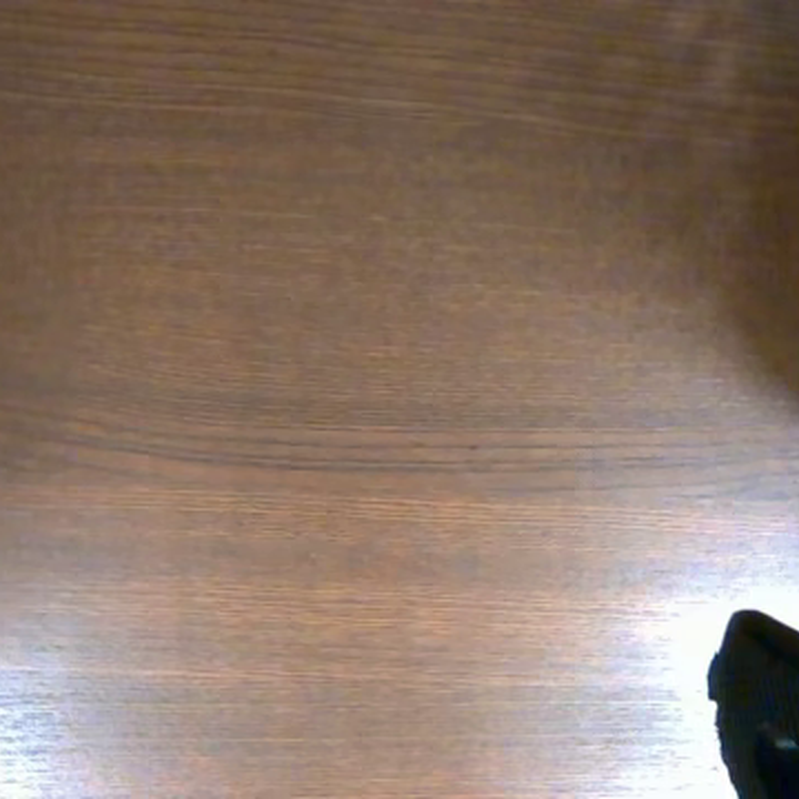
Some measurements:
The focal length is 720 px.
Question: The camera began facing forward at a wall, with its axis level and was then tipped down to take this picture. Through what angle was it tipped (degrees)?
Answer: 81 deg

